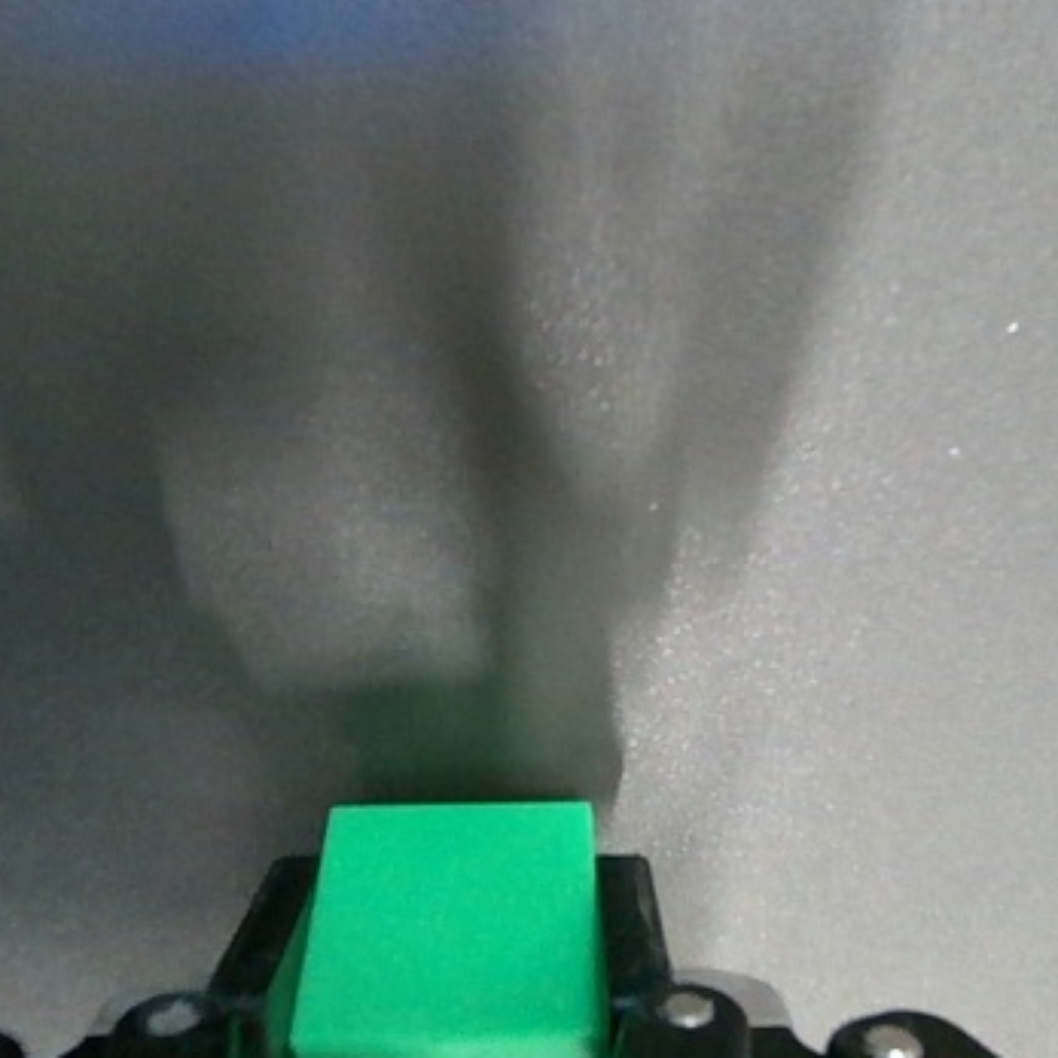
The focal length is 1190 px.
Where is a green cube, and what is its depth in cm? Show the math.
Pixel: (449, 1025)
Endpoints: (296, 1006), (601, 1000)
Size in the image = √((601 − 296)² + (1006 − 1000)²) = 305 px
Real size ≈ 3.3 cm
Depth = focal length × real size / size in the image = 1190 × 3.3 / 305 = 12.9 cm
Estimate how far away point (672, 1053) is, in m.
0.11
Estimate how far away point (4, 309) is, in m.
0.12
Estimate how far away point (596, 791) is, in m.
0.16
